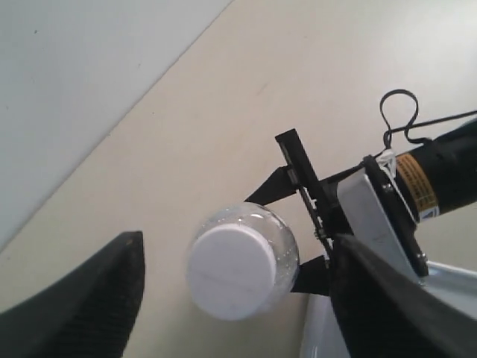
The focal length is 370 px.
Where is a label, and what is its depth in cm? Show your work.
Pixel: (421, 190)
Endpoints: (404, 153), (432, 217)
Apparent size = sqrt((432 - 404)^2 + (217 - 153)^2) = 70 px
Actual size: about 5.1 cm
Distance from the camera = focal length * actual size / apparent size = 370 * 5.1 / 70 = 27.0 cm
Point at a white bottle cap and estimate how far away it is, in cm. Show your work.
Pixel: (232, 264)
Endpoints: (231, 224), (231, 319)
Apparent size = 319 - 224 = 95 px
Actual size: about 3.8 cm
Distance from the camera = focal length * actual size / apparent size = 370 * 3.8 / 95 = 14.8 cm
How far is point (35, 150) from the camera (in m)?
0.399
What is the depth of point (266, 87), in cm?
50.9
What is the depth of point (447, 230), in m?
0.383
